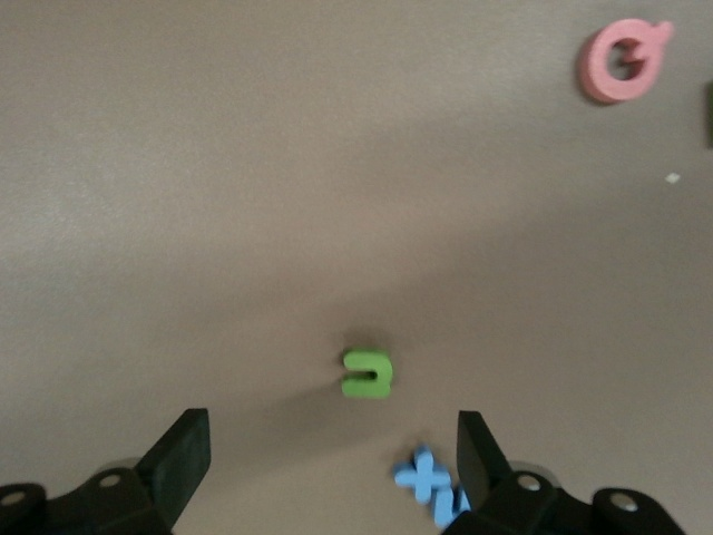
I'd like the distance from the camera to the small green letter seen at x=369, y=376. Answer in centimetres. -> The depth is 21.9 centimetres.
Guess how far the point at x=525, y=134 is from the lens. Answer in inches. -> Depth: 7.8 inches.
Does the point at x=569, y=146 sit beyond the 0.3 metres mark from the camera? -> No
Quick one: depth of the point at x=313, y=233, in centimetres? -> It's 20.2 centimetres away.
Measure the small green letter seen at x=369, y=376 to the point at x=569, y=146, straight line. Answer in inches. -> 5.8 inches or so.
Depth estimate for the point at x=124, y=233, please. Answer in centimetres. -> Maybe 19.6 centimetres.
